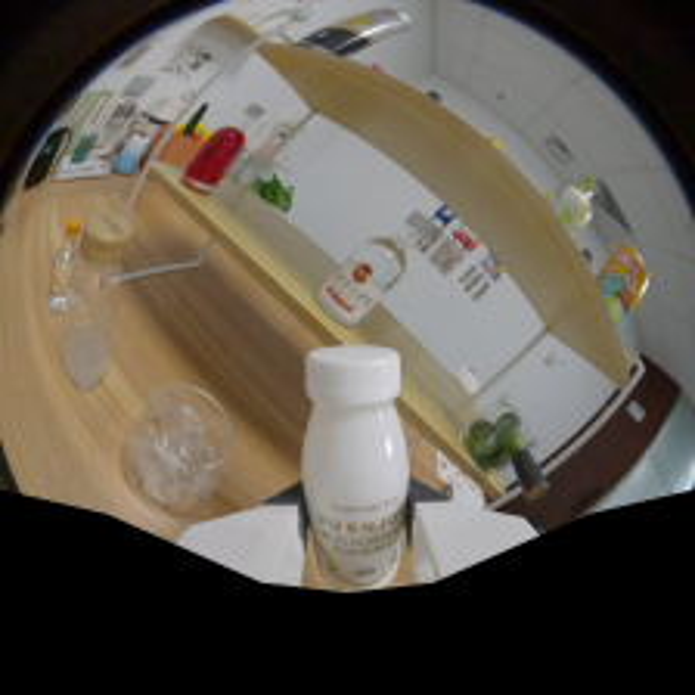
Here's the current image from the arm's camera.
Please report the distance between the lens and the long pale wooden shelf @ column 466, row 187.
roughly 19.6 centimetres
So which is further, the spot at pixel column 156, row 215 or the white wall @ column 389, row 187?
the white wall @ column 389, row 187
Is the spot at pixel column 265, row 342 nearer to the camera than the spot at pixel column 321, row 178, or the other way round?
the spot at pixel column 265, row 342
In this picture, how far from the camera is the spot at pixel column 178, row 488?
roughly 13.2 centimetres
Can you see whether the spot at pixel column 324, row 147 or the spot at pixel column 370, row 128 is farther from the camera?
the spot at pixel column 324, row 147
